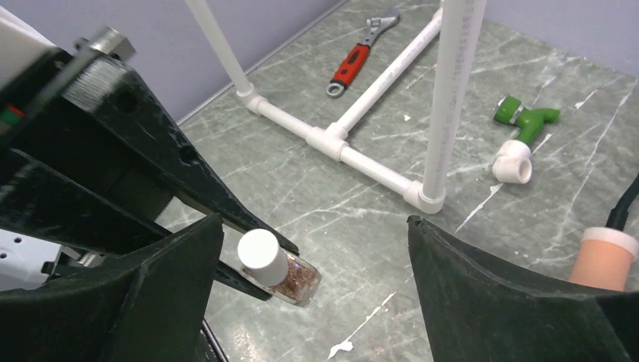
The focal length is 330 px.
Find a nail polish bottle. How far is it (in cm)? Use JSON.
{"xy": [276, 268], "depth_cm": 12.8}
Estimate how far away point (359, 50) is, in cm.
62.7
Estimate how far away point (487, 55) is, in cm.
57.3
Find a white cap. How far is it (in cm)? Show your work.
Position in the image: (260, 253)
Endpoints: (245, 267), (280, 248)
Size in pixels = √((280 - 245)² + (267 - 248)²) = 40 px
Actual size ≈ 1.4 cm
Distance = focal length · actual size / size in pixels = 330 · 1.4 / 40 = 11.5 cm
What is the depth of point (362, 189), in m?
0.497
